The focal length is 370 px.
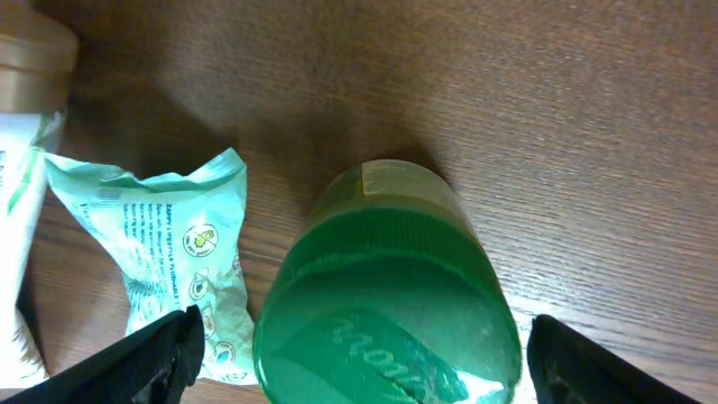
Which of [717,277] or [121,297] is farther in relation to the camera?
[121,297]

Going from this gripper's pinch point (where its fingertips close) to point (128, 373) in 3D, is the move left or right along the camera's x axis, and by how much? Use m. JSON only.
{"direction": "left", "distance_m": 0.041}

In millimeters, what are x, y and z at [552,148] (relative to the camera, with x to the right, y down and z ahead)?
(82, -22, 150)

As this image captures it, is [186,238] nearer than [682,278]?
Yes

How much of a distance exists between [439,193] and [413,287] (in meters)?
0.058

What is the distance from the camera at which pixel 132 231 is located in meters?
0.129

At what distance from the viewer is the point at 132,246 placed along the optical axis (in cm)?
13.0

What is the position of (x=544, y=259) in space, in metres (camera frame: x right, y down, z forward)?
(0.087, 0.027, 0.167)

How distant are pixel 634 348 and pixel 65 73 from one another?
279 millimetres

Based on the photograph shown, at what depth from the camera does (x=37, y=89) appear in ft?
0.423

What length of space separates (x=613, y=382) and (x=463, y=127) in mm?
109

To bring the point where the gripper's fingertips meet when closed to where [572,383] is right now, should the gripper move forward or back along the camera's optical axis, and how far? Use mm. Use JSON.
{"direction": "back", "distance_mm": 26}

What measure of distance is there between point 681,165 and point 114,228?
8.76 inches

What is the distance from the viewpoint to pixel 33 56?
12.3cm

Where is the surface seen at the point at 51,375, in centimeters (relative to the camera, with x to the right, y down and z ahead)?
(-18.6, 10.7, 22.1)

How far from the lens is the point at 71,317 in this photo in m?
0.204

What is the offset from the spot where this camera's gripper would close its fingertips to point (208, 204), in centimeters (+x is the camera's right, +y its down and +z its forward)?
(-5.3, -3.3, 3.6)

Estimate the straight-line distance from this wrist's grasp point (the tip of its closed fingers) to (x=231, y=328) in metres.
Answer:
0.088

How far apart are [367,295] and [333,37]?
0.350ft

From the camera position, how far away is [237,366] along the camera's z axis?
160 millimetres

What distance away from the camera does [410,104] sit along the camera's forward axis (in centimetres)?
15.0

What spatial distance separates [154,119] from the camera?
0.161 m

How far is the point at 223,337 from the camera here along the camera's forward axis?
0.155 meters

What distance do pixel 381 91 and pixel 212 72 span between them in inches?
2.82

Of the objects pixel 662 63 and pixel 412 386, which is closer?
pixel 412 386

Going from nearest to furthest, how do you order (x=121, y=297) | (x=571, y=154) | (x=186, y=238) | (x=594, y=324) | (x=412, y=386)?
(x=412, y=386)
(x=186, y=238)
(x=571, y=154)
(x=594, y=324)
(x=121, y=297)

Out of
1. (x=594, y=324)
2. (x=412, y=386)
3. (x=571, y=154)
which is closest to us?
(x=412, y=386)
